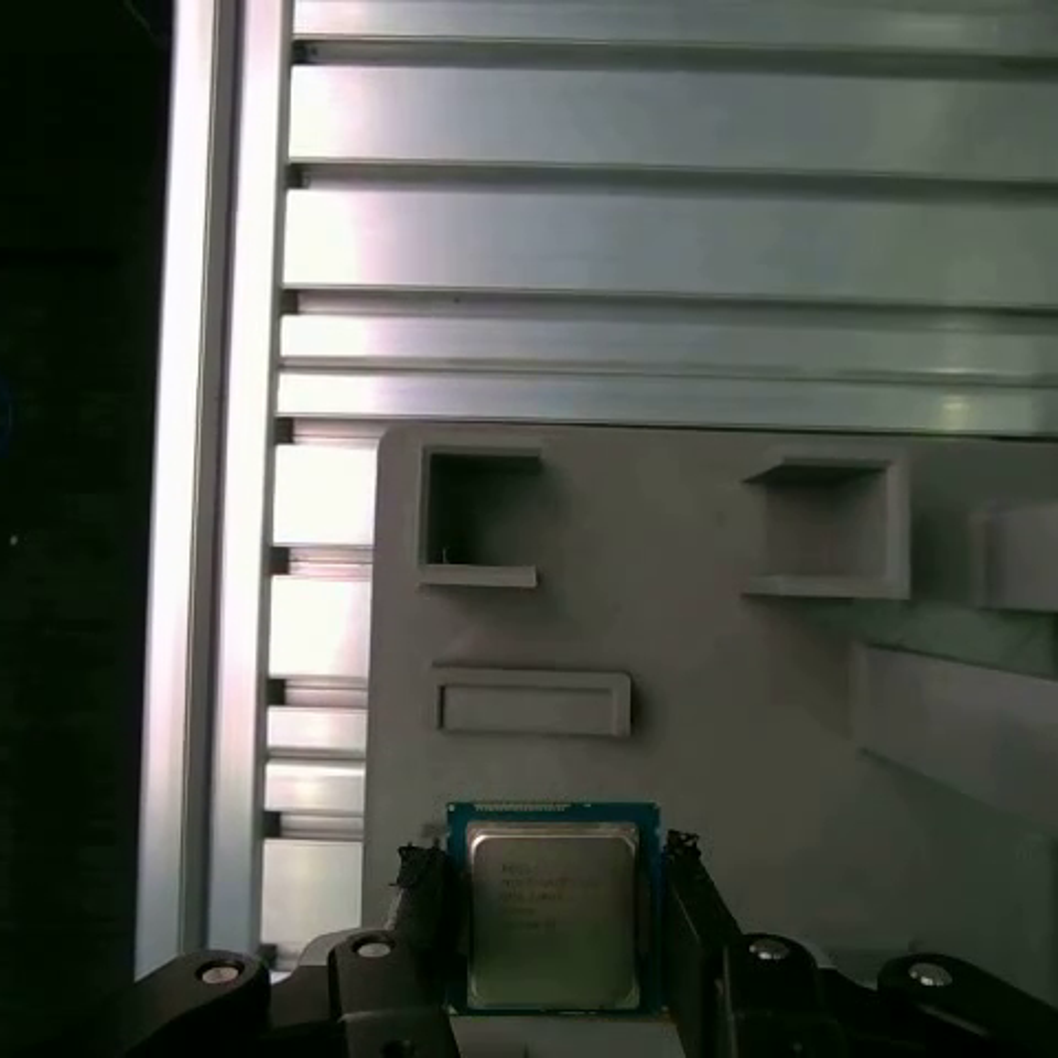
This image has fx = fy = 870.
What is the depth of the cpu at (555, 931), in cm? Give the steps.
Real span: about 3.5 cm
Edge pixels: (555, 803), (555, 1015)
Span in pixels = 1015 - 803 = 212 px
Distance from the camera = focal length * real span / span in pixels = 870 * 3.5 / 212 = 14.4 cm
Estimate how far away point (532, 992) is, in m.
0.147
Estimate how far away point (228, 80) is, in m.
0.274
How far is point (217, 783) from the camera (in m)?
0.265
